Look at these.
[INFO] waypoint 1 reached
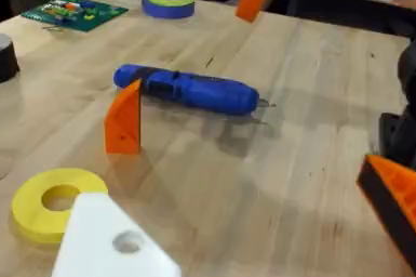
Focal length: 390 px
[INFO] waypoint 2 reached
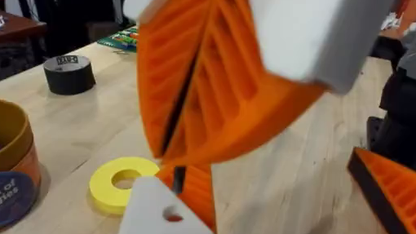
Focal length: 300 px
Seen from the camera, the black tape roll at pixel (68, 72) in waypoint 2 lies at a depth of 54.9cm.
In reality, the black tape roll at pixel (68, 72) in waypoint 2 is 8.2cm wide.
